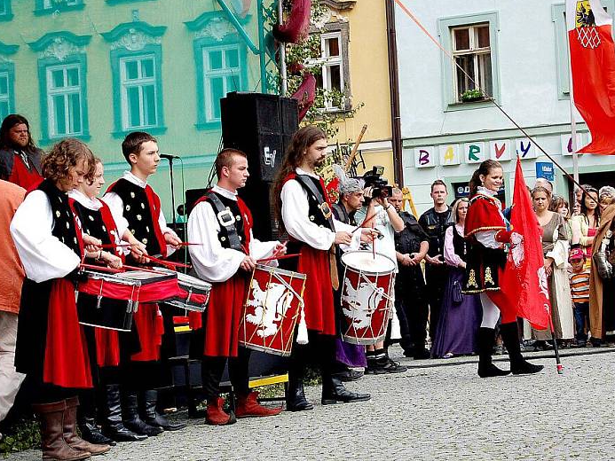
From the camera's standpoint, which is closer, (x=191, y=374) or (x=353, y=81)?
(x=191, y=374)

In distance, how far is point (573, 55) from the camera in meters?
16.9

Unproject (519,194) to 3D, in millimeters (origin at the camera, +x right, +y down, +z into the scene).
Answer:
(1752, -297, 10206)

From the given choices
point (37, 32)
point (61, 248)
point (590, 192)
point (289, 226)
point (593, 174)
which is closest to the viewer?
point (61, 248)

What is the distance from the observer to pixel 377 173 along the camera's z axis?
12.3 m

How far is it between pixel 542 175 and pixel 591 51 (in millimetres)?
2601

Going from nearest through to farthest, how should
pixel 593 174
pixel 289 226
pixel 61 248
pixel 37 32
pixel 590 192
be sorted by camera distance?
pixel 61 248 < pixel 289 226 < pixel 37 32 < pixel 590 192 < pixel 593 174

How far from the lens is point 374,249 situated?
8926 mm

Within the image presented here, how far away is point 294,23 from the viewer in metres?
13.4

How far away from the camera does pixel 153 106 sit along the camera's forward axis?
13506 millimetres

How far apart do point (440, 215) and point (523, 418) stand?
6.75 metres

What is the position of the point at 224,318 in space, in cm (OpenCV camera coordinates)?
(-54, 58, 807)

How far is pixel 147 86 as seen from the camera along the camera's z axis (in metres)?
13.4

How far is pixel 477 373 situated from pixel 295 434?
365 centimetres

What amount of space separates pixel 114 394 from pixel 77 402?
60 centimetres

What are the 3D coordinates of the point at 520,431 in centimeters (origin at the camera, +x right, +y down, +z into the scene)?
(119, 112, 690)

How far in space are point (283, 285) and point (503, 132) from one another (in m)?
17.9

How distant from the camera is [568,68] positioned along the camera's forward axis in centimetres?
2445

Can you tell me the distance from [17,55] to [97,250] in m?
6.07

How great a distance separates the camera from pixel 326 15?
87.4 feet

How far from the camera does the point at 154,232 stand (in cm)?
796

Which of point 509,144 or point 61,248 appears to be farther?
point 509,144
